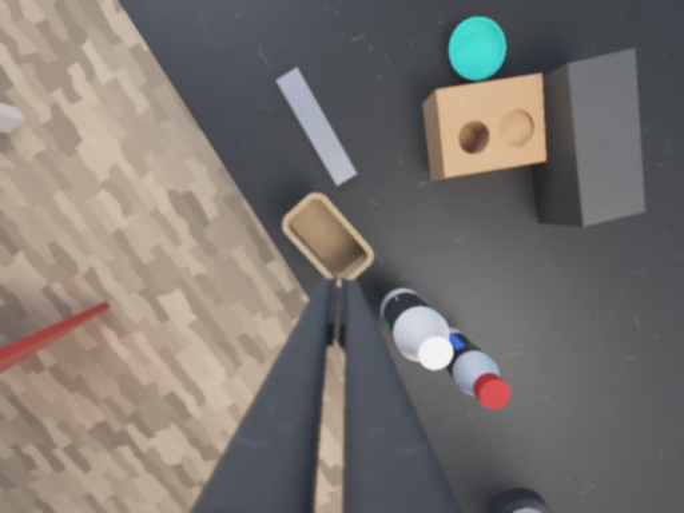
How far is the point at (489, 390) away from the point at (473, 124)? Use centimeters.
26.9
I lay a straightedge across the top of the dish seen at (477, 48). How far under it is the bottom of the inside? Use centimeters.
0.9
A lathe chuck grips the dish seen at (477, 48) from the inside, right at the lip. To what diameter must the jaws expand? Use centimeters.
5.7
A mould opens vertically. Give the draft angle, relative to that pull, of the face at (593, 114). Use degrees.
90
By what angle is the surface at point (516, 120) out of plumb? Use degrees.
89
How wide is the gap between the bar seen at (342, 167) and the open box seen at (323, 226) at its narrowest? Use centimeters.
1.9
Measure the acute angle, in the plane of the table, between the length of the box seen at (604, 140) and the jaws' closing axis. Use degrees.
74
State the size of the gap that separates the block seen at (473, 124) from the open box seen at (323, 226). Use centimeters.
10.6
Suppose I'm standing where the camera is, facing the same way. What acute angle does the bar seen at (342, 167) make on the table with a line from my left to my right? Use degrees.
59
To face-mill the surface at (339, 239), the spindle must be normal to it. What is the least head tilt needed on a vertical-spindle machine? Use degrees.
0
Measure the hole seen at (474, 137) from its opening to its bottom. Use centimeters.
2.8
